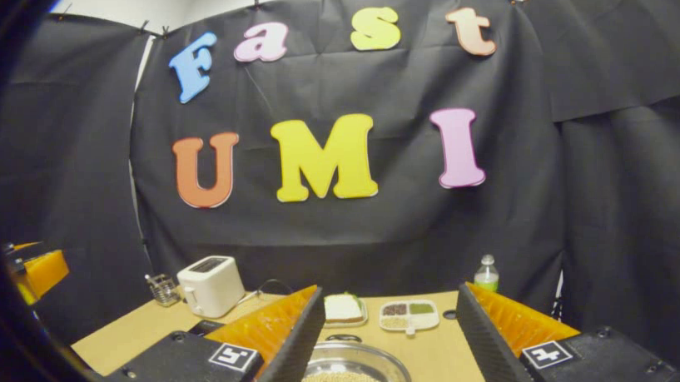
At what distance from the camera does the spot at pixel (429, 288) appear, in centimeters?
90.6cm.
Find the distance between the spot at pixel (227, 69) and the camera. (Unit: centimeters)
95.0cm.
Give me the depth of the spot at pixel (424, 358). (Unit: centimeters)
46.7cm.
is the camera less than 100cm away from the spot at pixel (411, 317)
Yes.
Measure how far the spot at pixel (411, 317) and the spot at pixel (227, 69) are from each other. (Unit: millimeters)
1210mm.
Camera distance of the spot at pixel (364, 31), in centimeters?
91.4cm.
